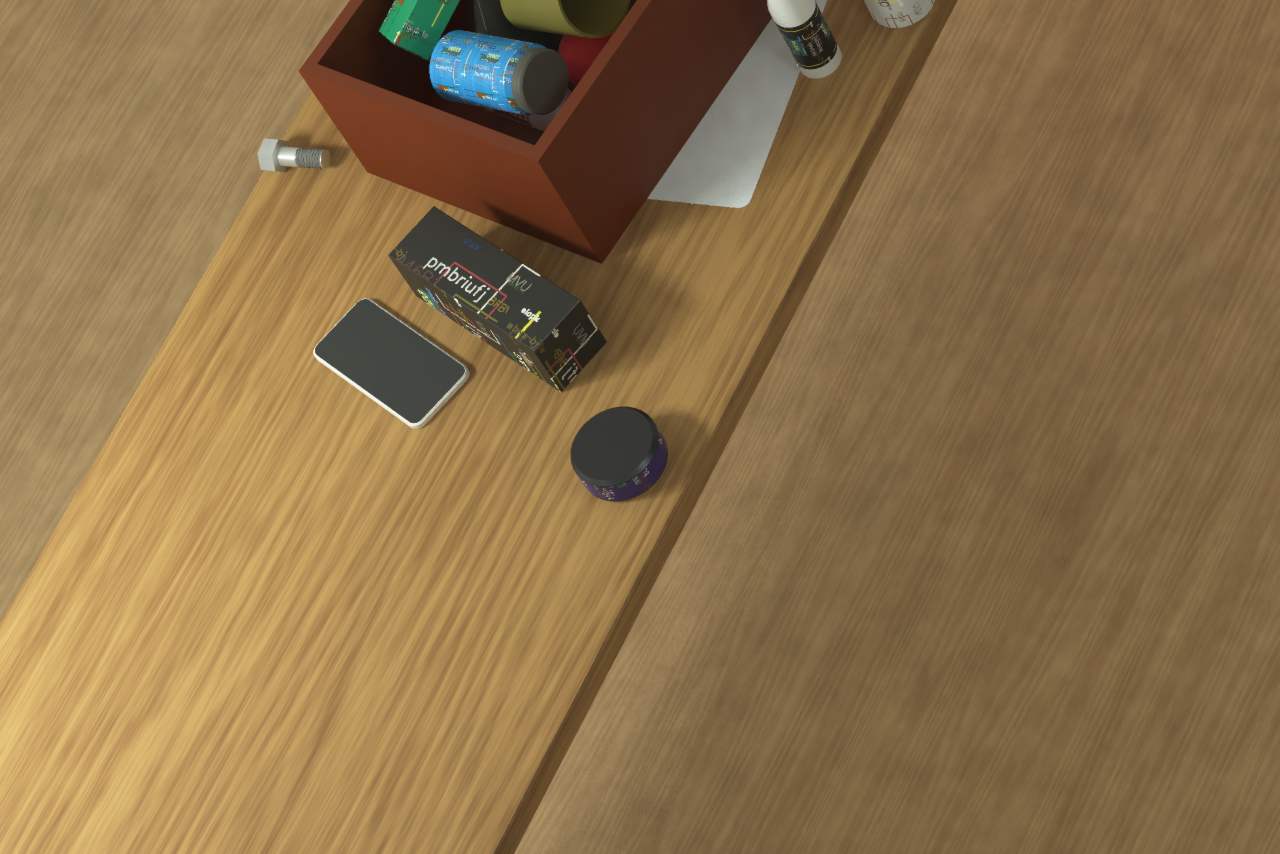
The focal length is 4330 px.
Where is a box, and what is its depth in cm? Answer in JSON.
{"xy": [498, 298], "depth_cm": 401.6}
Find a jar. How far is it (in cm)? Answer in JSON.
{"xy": [498, 73], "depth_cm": 400.6}
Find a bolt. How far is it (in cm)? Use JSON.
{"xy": [290, 156], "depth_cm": 426.9}
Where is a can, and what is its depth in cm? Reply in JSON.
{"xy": [619, 454], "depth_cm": 392.0}
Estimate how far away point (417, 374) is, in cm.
408.6
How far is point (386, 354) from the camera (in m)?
4.112
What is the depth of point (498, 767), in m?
3.827
